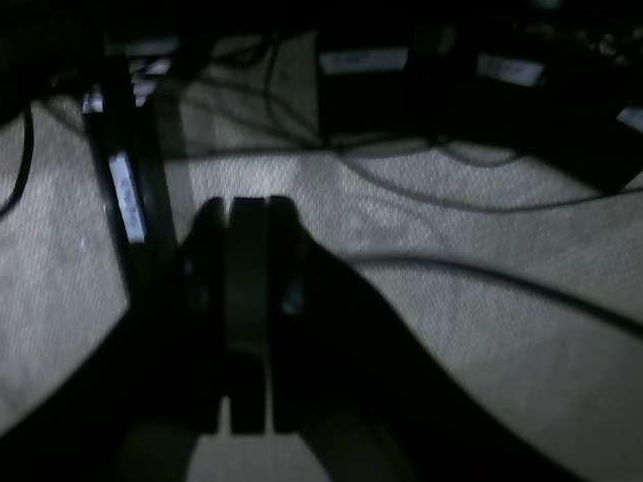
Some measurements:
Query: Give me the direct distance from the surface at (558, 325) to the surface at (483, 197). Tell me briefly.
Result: It comes to 8.4 in.
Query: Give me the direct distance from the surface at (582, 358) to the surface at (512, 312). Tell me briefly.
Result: It comes to 5.0 in.
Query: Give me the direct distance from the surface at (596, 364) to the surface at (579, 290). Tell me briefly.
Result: It comes to 4.9 in.
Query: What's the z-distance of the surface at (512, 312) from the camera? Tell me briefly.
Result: Roughly 28.2 in.
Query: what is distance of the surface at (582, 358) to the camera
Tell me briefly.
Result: The depth is 29.4 in.
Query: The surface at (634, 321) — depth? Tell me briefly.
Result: Around 28.4 in.
